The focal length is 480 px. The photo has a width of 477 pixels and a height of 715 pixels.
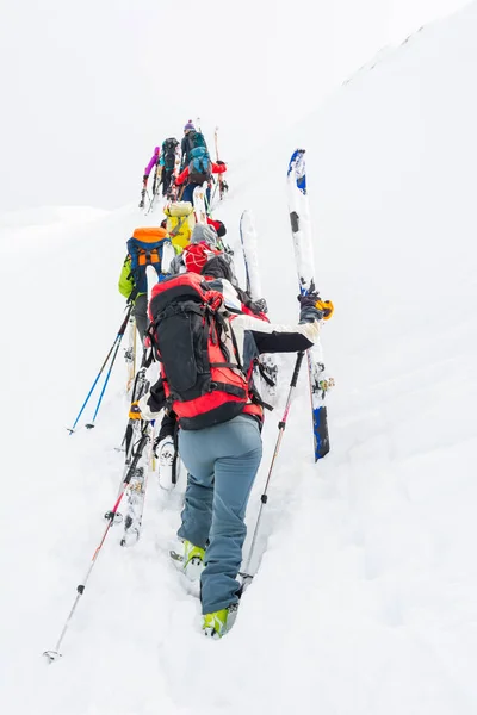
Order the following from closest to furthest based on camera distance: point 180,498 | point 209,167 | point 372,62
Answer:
point 180,498 < point 209,167 < point 372,62

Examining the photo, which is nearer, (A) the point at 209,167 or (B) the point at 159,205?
(A) the point at 209,167

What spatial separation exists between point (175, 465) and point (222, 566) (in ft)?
5.14

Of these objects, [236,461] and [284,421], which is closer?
[236,461]

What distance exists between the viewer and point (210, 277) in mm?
3465

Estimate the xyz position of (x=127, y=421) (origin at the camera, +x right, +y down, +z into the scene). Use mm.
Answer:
(-1343, 768, 5723)

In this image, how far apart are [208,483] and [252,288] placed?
9.46 ft

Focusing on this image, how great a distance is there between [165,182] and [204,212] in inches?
294

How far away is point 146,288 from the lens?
18.0ft

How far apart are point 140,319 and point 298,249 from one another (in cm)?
232

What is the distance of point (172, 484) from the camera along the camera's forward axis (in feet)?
13.8

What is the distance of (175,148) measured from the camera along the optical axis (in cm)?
1436

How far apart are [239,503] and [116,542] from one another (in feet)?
4.53

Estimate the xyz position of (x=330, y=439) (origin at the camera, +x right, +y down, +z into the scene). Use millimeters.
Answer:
(695, 614, 3572)

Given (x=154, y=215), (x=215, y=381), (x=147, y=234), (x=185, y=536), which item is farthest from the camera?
(x=154, y=215)

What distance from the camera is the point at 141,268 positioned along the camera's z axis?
17.8 feet

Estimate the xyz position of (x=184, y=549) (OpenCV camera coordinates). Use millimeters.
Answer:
(-383, 1359, 3354)

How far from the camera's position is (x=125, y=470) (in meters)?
4.20

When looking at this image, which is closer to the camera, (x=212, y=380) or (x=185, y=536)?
(x=212, y=380)

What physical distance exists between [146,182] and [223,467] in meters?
15.0

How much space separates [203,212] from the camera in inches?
320

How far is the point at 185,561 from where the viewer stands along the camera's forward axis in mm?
3258

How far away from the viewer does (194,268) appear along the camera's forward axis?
3.71 meters
